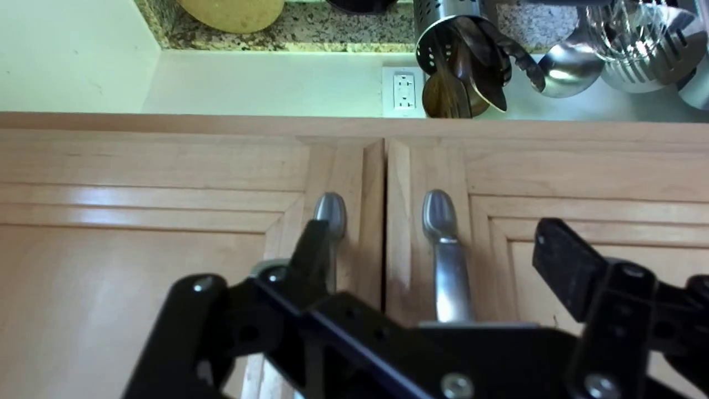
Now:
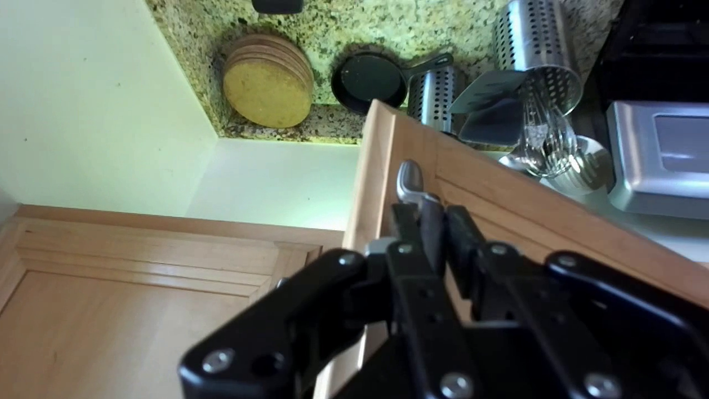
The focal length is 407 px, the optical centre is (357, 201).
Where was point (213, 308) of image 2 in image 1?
[198, 258]
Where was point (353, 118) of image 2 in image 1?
[339, 18]
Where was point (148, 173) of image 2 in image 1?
[62, 84]
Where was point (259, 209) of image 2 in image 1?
hidden
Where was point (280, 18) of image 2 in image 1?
out of view
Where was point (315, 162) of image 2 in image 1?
[295, 76]
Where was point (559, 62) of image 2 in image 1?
out of view
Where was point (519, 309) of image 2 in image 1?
on the gripper
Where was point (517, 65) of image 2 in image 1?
out of view
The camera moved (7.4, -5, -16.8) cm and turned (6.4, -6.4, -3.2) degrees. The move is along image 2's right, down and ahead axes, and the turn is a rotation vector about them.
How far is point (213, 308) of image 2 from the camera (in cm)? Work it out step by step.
Match in image 1: (198, 258)
Lens distortion: small
Corrected for the turn = (198, 258) rotated by (-6.4, 6.4, 3.2) degrees = (242, 295)
Shift in x = 242 − 213 = 29 px
Pixels from centre = 242 − 357 = -115 px
Depth = (focal length × move right − pixels from centre × move ahead) ÷ shift = (407 × 7.4 − (-115) × (-16.8)) ÷ 29 = (3011.8 − 1932) ÷ 29 = 1079.8 ÷ 29 = 37.2 cm
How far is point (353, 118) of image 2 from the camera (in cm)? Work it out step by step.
Match in image 1: (339, 18)
Lens distortion: small
Corrected for the turn = (339, 18) rotated by (-6.4, 6.4, 3.2) degrees = (393, 70)
Shift in y = 70 − 118 = -48 px
Pixels from centre = 70 − 201 = -131 px
Depth = (focal length × move down − pixels from centre × move ahead) ÷ shift = (407 × (-5) − (-131) × (-16.8)) ÷ (-48) = (-2035 − 2200.8) ÷ (-48) = -4235.8 ÷ (-48) = 88.2 cm
